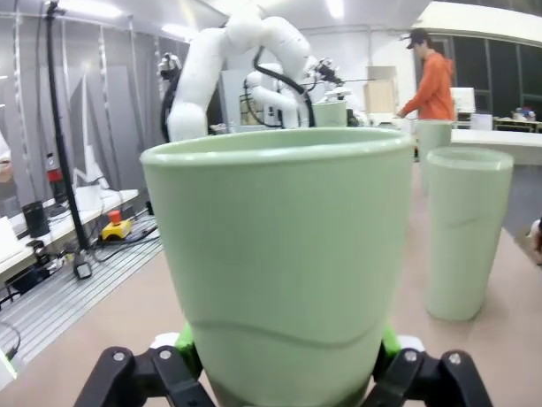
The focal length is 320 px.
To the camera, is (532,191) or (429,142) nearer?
(429,142)

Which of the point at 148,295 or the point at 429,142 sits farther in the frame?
the point at 429,142

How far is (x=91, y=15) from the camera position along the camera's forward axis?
9.533 feet

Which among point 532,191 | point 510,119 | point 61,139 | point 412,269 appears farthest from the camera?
point 510,119

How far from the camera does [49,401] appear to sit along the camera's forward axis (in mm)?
214

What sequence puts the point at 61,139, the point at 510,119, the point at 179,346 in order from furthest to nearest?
the point at 510,119 > the point at 61,139 > the point at 179,346

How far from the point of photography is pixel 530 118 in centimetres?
432.6

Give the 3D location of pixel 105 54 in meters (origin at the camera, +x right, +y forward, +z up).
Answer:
(-2.006, 3.232, 1.832)

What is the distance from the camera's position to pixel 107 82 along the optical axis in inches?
130.62

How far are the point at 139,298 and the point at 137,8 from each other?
4032 millimetres

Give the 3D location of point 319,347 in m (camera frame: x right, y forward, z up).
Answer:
(0.012, 0.073, -0.036)

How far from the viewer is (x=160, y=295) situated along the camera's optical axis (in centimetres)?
40.8

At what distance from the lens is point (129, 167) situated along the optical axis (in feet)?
12.521

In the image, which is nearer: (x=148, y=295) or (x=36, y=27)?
(x=148, y=295)

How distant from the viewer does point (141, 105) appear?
395.3 centimetres

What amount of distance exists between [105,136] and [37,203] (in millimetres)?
2948

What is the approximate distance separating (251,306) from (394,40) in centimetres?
618.8

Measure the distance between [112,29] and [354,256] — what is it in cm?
437.0

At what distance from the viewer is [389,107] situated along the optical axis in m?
2.237

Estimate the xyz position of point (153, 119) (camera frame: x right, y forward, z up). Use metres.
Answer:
(-1.669, 4.228, 1.197)

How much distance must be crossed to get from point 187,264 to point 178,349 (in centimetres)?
4.4

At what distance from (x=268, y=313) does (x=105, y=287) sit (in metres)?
0.792

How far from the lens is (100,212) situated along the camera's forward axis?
995mm
